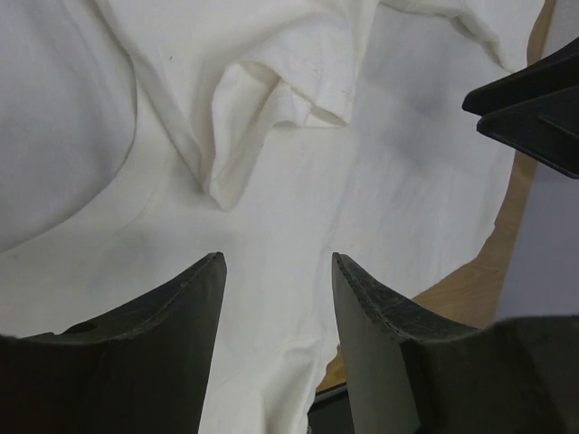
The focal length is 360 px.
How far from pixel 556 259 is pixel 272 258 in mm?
704

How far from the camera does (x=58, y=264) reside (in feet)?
0.515

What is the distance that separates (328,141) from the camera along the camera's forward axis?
0.266m

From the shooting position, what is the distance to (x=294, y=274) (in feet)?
0.897

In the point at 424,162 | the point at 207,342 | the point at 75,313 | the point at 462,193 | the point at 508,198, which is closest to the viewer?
the point at 207,342

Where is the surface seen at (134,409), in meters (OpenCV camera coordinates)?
(-0.031, 0.037, 0.069)

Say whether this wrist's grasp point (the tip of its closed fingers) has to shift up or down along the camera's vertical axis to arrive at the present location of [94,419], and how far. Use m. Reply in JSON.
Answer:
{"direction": "down", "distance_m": 0.018}

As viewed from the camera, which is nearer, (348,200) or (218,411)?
(218,411)

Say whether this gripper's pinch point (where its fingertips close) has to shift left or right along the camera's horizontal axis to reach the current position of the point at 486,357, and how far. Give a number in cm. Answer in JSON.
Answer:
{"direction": "right", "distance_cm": 2.9}

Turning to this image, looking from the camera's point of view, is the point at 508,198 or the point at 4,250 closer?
the point at 4,250

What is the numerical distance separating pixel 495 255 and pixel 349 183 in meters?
0.484

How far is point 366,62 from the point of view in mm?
276

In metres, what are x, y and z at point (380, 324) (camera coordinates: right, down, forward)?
(0.019, 0.022, 0.077)

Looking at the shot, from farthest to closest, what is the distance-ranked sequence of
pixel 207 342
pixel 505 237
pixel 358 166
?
pixel 505 237, pixel 358 166, pixel 207 342

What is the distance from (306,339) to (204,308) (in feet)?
0.637

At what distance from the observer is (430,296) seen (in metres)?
0.474

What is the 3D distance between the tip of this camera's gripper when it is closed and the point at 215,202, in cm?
7.6

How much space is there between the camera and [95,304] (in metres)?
0.173

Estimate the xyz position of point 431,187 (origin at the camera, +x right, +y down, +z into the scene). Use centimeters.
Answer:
(15.8, -3.9, 40.0)

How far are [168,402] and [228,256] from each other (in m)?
0.141

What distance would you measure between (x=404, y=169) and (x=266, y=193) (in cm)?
17.7

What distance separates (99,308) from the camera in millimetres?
175

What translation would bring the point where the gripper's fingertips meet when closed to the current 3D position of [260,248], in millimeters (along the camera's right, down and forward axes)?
(-16, 2, 93)

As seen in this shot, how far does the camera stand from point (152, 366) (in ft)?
0.252

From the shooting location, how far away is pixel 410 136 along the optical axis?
0.344m

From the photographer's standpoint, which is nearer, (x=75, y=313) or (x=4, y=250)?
(x=4, y=250)
